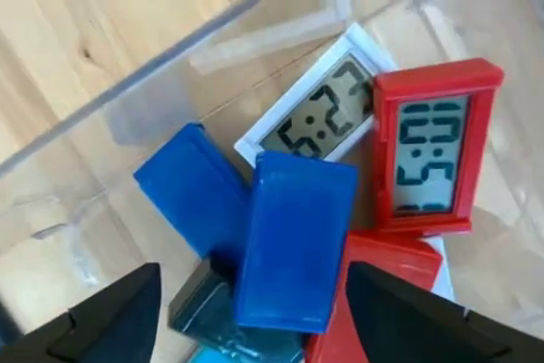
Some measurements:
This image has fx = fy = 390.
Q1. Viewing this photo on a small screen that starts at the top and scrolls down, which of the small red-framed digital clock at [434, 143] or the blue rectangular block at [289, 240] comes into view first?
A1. The small red-framed digital clock.

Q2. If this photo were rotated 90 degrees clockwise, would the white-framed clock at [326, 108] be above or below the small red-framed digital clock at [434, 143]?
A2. Above.

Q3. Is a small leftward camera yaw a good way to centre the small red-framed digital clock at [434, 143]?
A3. No.

